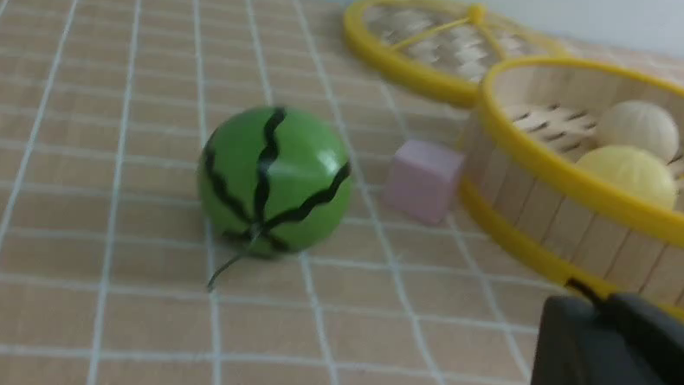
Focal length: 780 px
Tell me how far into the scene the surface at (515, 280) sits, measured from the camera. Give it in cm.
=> 43.0 cm
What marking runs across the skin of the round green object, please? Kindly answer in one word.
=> Stripes
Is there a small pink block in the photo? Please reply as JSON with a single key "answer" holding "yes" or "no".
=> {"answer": "yes"}
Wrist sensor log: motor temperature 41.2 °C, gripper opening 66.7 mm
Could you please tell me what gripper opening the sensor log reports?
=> 66.7 mm
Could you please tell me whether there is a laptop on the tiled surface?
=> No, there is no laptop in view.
